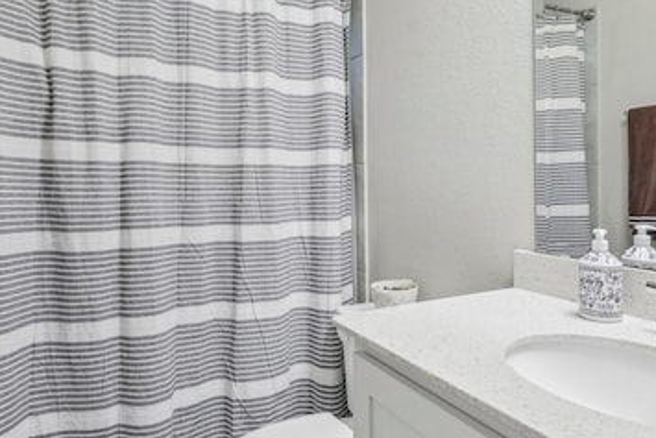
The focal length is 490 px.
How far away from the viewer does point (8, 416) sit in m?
1.35

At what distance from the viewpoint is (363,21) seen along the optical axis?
187cm

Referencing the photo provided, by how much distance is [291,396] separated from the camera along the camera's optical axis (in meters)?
1.84

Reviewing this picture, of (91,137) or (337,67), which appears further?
(337,67)

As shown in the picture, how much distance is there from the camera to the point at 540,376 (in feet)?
3.00

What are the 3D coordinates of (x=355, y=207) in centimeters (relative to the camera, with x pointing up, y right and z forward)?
(5, 12, 198)

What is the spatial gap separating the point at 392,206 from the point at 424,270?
0.90 feet

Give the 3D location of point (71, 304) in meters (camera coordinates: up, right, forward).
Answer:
(-0.24, -0.75, 1.45)

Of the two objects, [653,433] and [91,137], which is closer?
[653,433]

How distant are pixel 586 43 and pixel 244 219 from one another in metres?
1.15

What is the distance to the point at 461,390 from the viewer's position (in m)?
0.71

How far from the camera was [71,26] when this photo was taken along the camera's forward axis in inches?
55.8

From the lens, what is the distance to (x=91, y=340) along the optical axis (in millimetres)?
1476

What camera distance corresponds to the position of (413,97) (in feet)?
5.29

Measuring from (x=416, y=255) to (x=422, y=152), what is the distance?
35 centimetres

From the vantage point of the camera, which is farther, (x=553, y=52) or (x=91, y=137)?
(x=91, y=137)

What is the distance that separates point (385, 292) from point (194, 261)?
0.64 m

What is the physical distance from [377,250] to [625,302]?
3.15 ft

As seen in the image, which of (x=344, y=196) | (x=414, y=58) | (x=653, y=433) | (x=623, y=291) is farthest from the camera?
(x=344, y=196)

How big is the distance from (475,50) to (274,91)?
2.38ft

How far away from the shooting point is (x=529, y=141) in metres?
1.23

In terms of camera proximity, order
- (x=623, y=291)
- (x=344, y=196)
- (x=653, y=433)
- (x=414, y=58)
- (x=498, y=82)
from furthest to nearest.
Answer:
(x=344, y=196), (x=414, y=58), (x=498, y=82), (x=623, y=291), (x=653, y=433)

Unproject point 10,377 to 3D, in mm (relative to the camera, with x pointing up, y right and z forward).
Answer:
(-427, -861, 1356)
